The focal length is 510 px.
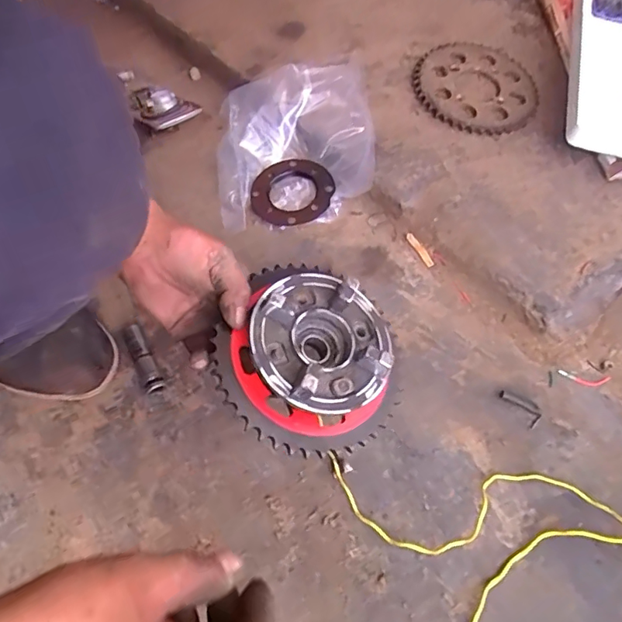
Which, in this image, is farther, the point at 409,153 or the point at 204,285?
the point at 409,153

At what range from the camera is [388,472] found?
19.36 inches

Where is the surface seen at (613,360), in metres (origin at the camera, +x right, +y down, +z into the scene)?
(0.339, 0.055, 0.566)

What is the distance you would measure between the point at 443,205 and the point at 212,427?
368 mm

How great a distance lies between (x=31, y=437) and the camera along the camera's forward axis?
0.49 metres

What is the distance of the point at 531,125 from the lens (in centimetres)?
67.2

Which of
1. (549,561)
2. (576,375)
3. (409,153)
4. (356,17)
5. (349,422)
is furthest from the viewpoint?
(356,17)

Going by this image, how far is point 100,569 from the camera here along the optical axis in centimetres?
20.9

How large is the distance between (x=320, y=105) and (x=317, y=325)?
352 mm

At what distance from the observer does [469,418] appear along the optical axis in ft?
1.70

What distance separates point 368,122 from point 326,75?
0.09 metres

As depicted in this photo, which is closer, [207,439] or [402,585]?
[402,585]

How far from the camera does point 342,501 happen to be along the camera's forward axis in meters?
0.47

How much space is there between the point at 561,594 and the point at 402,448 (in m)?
0.18

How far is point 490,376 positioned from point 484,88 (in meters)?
0.41

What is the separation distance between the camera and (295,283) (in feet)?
1.39

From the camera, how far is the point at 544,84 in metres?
0.69

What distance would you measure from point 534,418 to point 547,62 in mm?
508

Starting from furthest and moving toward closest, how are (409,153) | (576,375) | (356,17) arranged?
(356,17) → (409,153) → (576,375)

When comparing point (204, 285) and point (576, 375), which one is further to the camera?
point (576, 375)

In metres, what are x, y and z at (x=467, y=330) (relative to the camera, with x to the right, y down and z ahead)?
(0.174, 0.021, 0.564)

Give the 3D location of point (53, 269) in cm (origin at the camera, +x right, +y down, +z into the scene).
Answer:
(-10.0, -1.6, 19.6)

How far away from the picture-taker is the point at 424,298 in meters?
0.58
